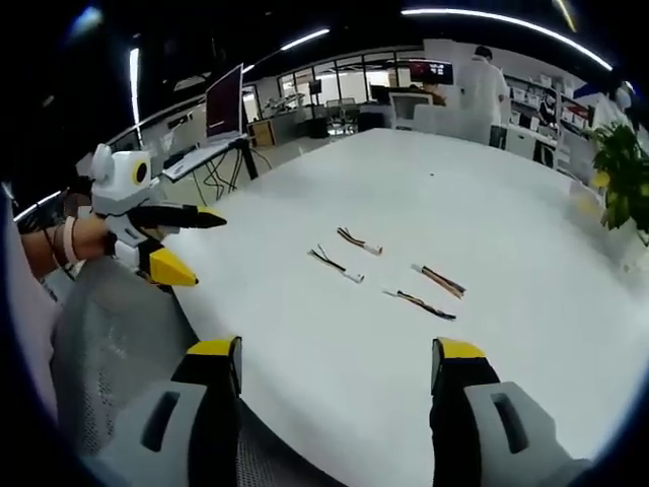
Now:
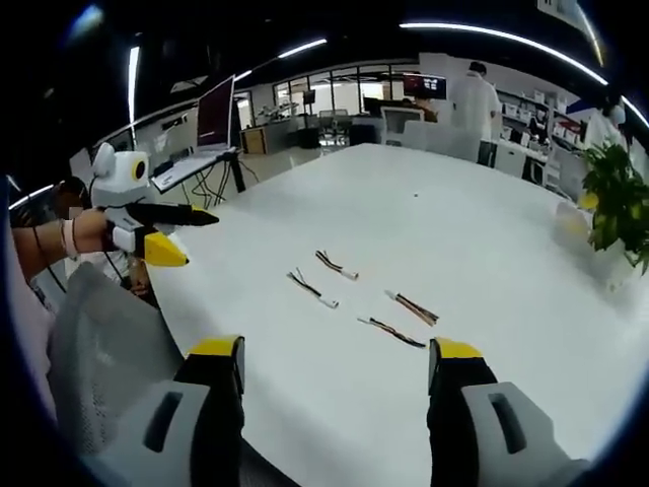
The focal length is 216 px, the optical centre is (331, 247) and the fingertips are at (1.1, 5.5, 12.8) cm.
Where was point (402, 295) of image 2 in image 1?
[427, 268]
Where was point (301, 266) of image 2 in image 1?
[323, 243]
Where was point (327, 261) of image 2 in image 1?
[349, 237]
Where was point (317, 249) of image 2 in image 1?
[339, 226]
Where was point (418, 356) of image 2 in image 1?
[448, 328]
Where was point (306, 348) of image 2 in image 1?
[332, 324]
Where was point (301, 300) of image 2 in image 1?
[324, 276]
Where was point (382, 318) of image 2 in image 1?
[410, 290]
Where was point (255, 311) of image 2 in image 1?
[275, 290]
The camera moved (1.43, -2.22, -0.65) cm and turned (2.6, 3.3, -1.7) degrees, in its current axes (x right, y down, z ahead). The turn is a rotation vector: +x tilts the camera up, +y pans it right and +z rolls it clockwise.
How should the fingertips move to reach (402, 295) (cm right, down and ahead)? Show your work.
In image 1: (427, 268)
Lens distortion: too large to triangulate
Estimated depth: about 27.9 cm
Right of the camera: about 9.7 cm
Down from the camera: about 6.6 cm
Offset = (right, down, depth) - fingertips = (9.7, 6.6, 27.9) - (1.1, 5.5, 12.8) = (8.6, 1.1, 15.1) cm
Would the fingertips close on that exact spot? no
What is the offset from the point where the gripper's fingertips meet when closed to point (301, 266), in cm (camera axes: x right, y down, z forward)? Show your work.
In image 1: (323, 243)
Lens distortion: small
Without the rotation = (323, 243) rotated by (-2.6, -3.3, 1.7) degrees = (310, 252)
Shift in y = 252 - 266 = -14 px
Pixels from centre = 252 - 247 = 5 px
Depth = (focal length * move down - pixels from centre * move ahead) / shift = (216 * (-2.22) - 5 * (-0.65)) / (-14) = (-479.52 - (-3.25)) / (-14) = -476.27 / (-14) = 34.0 cm
Right of the camera = (x - centre x) * depth / focal length = (301 - 331) * 34.0 / 216 = -4.7 cm
Down from the camera = (y - centre y) * depth / focal length = (266 - 247) * 34.0 / 216 = 3.0 cm
Offset = (right, down, depth) - fingertips = (-4.7, 3.0, 34.0) - (1.1, 5.5, 12.8) = (-5.8, -2.5, 21.2) cm
Would the fingertips close on that exact spot? no
